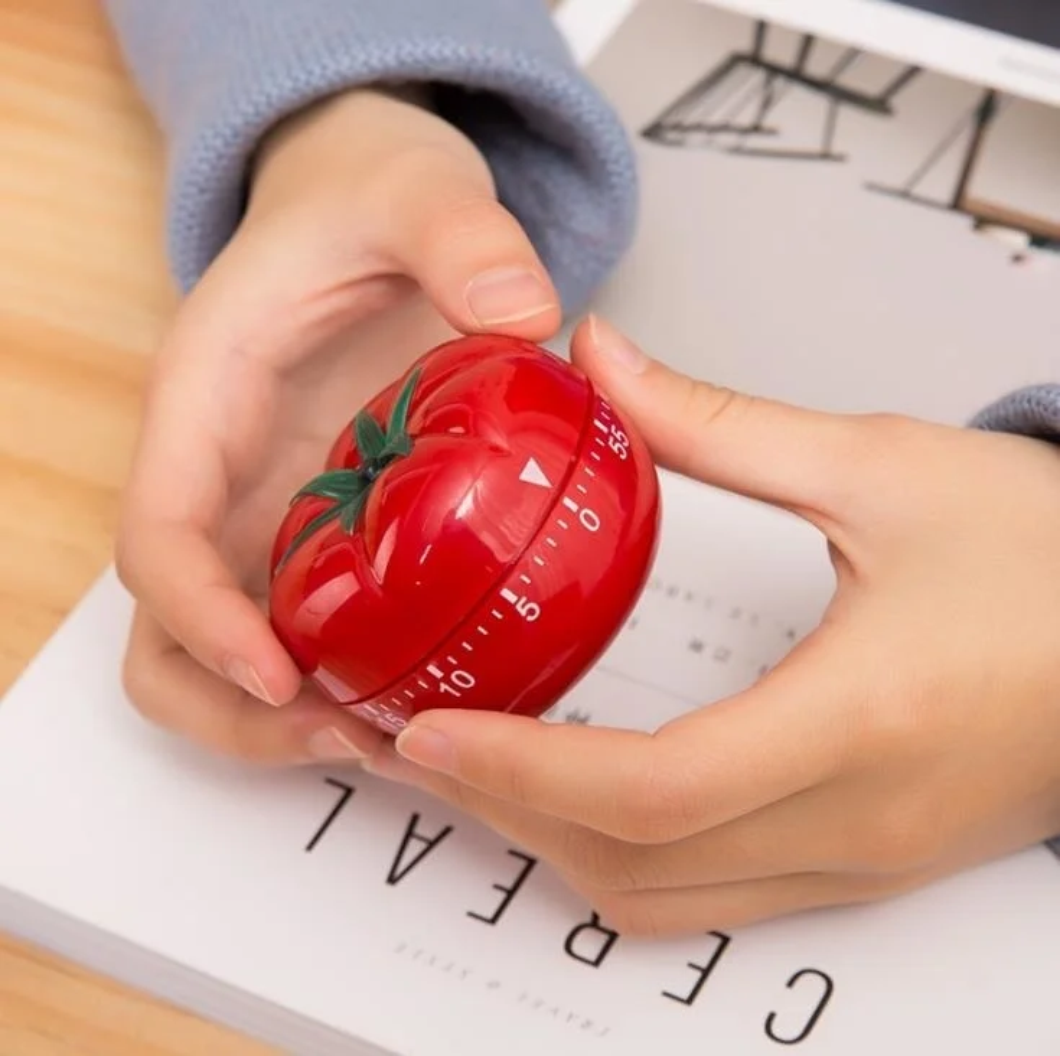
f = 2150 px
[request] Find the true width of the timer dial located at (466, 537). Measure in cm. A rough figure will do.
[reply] 6 centimeters
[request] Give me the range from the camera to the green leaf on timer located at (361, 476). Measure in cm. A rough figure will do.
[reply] 33 centimeters
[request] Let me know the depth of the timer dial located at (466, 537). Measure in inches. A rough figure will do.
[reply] 12 inches
